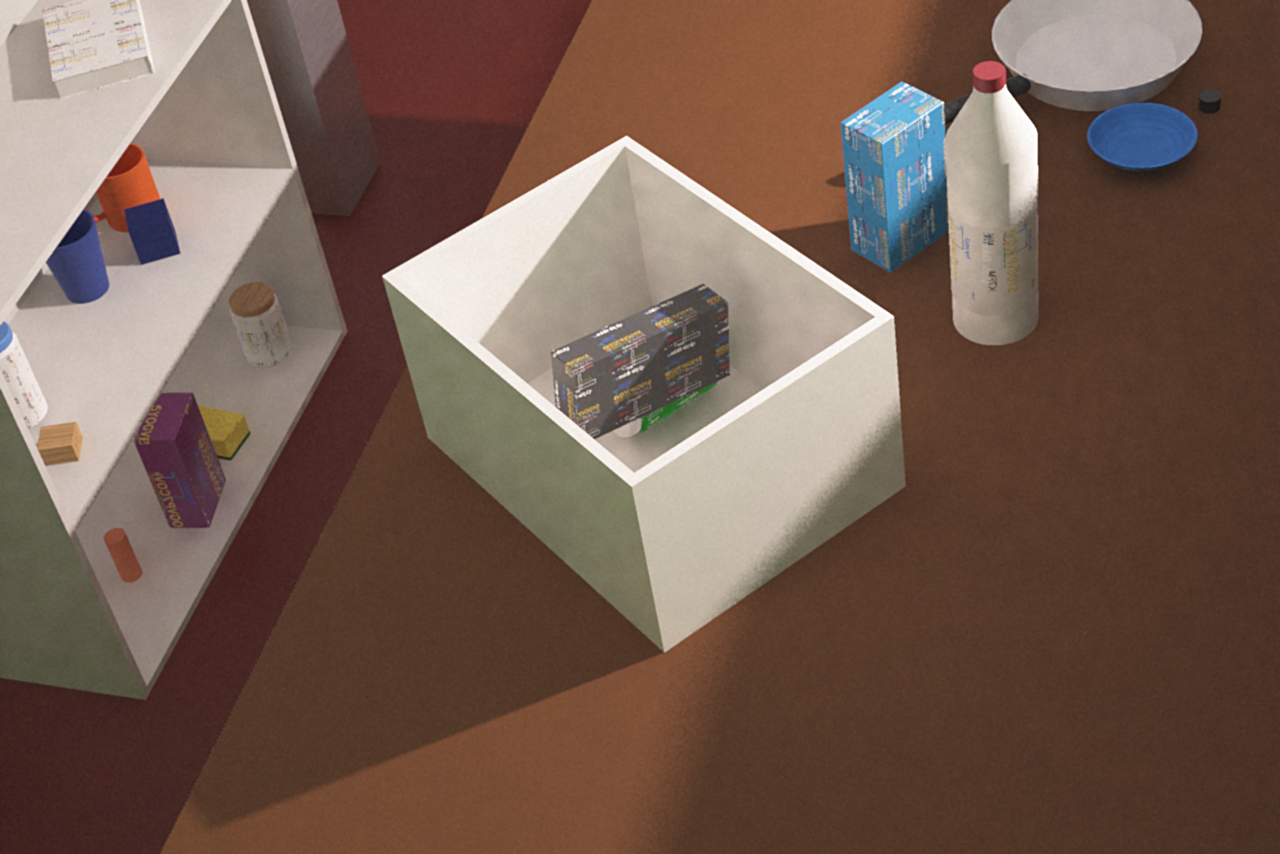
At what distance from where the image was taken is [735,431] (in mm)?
1878

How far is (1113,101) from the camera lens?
96.50 inches

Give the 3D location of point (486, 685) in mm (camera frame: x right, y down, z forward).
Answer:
(-141, 238, 1979)

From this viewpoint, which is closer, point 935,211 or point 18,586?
point 935,211

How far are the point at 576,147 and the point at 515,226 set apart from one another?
442 millimetres

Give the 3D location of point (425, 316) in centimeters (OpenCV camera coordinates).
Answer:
(-20.3, -10.5, 203.6)

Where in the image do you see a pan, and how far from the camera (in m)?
(1092, 50), 2.551 m

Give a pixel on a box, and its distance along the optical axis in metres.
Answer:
(643, 361), 2.056 metres

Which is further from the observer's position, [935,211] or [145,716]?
[145,716]

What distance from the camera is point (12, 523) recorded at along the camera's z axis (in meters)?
2.675

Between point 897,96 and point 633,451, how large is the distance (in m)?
0.470

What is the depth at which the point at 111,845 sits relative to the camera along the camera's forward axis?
271.5cm

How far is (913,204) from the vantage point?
2286 mm

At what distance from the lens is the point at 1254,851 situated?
174.5cm

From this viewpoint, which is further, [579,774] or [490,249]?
[490,249]

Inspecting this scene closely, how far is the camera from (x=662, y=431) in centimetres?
218.5

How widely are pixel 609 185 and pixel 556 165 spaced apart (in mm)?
357

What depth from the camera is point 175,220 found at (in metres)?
3.090

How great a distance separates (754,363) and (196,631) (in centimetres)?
111.2
